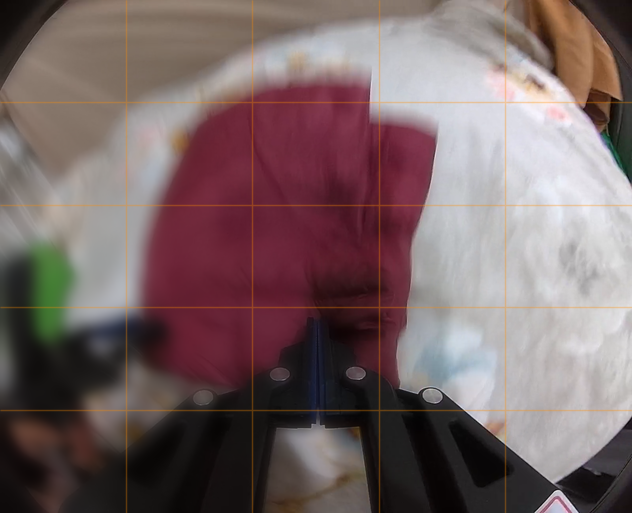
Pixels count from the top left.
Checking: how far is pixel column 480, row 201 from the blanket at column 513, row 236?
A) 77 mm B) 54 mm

B) 54 mm

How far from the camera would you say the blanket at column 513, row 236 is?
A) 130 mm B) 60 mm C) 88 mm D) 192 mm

D) 192 mm

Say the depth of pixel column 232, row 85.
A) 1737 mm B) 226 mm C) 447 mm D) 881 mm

C) 447 mm

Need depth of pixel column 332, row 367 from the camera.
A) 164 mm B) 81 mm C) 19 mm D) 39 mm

B) 81 mm

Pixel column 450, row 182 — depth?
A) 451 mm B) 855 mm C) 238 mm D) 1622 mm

C) 238 mm

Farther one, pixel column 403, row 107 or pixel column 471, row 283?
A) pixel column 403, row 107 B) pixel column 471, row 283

A) pixel column 403, row 107

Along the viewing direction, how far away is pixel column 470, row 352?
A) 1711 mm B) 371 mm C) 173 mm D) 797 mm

C) 173 mm

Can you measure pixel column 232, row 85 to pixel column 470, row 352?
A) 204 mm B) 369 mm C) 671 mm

C) 671 mm

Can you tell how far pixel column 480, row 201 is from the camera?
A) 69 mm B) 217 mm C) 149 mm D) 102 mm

B) 217 mm

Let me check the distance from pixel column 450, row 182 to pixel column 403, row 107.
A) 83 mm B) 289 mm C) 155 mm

C) 155 mm

